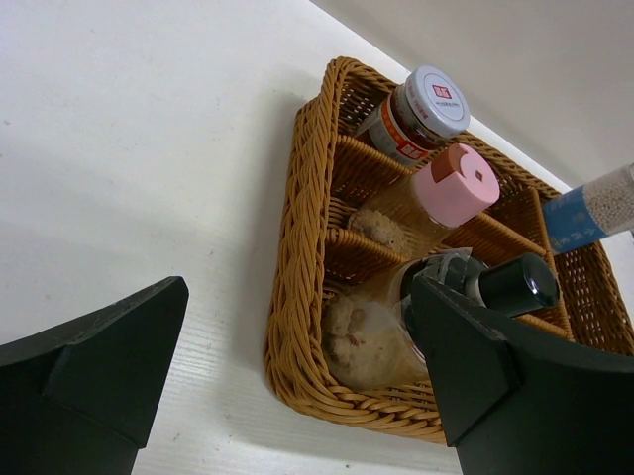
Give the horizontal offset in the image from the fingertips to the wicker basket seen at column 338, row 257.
0.024m right
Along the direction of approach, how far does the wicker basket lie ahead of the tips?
0.074m
